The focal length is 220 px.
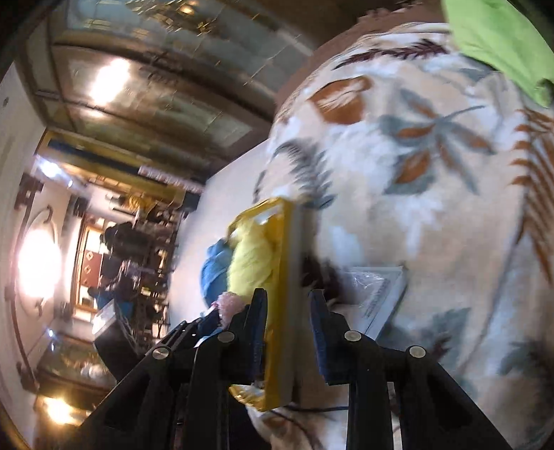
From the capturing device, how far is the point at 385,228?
7.99 inches

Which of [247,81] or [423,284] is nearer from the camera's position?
[423,284]

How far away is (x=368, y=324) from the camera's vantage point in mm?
183

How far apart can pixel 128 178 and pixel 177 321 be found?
71.53 inches

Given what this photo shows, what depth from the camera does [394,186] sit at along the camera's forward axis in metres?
0.203

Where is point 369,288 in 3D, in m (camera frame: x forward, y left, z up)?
(0.200, -0.093, -0.063)

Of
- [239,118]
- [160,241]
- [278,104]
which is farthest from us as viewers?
[160,241]

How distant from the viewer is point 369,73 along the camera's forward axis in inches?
10.18

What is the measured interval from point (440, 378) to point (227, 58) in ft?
4.185

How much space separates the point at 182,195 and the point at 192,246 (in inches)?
27.68

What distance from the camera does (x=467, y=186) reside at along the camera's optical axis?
0.141 m

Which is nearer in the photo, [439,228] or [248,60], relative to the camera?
[439,228]

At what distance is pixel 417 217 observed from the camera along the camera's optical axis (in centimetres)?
17.9

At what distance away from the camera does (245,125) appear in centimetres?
143.0

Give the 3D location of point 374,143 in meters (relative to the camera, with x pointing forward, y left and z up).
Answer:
(0.231, -0.114, 0.098)

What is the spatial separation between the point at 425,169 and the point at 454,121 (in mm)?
71

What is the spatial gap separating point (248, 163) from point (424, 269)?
5.450 feet

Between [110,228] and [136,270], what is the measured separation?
744 millimetres

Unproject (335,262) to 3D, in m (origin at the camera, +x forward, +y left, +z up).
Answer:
(0.246, -0.068, -0.043)

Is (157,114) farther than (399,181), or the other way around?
(157,114)

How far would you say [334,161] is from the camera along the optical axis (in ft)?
0.943

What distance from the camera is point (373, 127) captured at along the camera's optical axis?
23.7cm

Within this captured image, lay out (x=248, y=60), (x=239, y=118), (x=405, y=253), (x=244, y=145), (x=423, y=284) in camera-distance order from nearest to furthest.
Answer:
(x=423, y=284) → (x=405, y=253) → (x=248, y=60) → (x=239, y=118) → (x=244, y=145)
